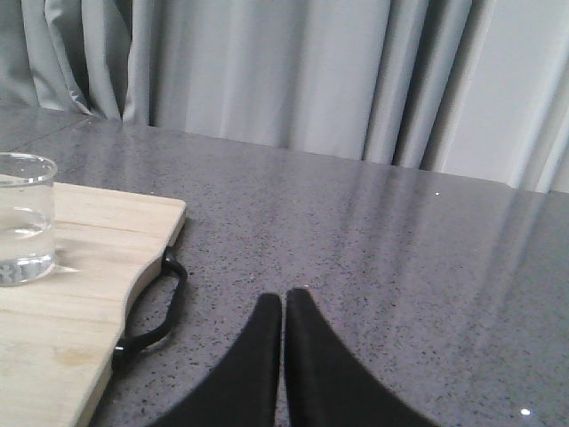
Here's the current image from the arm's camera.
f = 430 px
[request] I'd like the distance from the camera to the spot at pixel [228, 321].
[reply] 0.267 m.
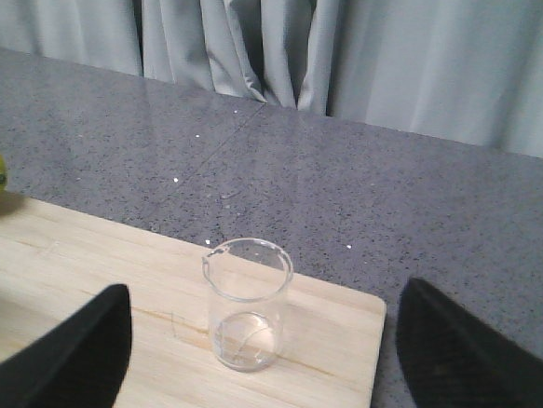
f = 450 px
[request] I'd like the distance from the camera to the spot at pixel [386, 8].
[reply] 0.538 m.
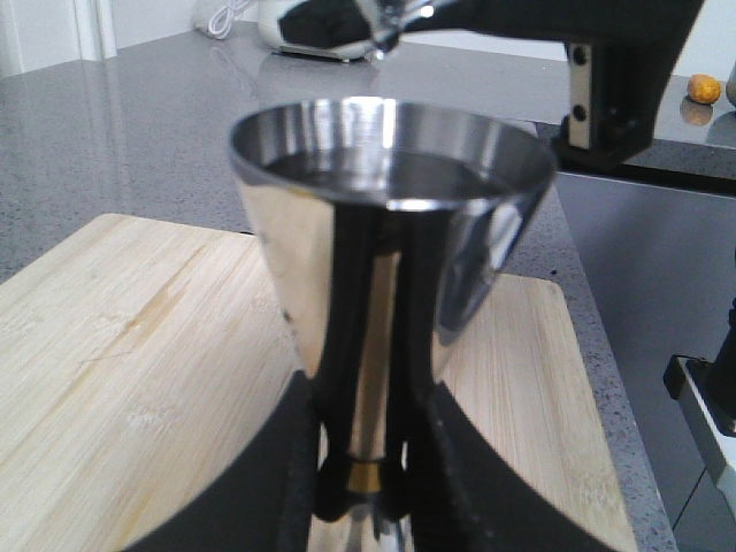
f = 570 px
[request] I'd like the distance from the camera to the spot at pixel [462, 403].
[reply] 0.231 m.
